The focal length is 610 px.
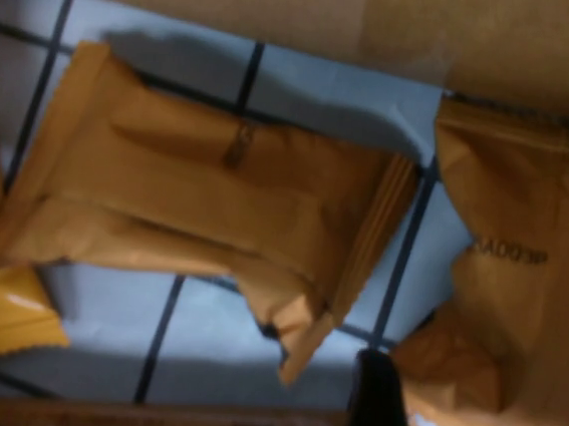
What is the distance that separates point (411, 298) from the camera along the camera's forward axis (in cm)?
15.5

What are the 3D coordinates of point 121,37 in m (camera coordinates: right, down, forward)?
(-0.044, -0.047, 0.167)

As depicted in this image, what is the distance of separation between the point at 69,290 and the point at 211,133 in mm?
59

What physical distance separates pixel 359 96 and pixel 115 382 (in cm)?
10.0

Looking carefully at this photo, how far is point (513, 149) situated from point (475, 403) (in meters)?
0.060

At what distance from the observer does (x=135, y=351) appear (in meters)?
0.163

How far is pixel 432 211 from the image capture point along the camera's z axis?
157mm

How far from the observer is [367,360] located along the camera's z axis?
10.7 centimetres

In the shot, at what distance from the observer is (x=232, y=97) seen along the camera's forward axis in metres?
0.165

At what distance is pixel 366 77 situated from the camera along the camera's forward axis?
0.533 ft

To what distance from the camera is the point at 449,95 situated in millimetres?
157

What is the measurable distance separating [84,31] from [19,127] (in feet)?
0.102

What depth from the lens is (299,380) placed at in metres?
0.159

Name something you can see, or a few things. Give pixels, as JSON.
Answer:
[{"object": "orange packet", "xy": [528, 276]}]

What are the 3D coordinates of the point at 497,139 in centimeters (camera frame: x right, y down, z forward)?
(5.1, -1.8, 14.7)
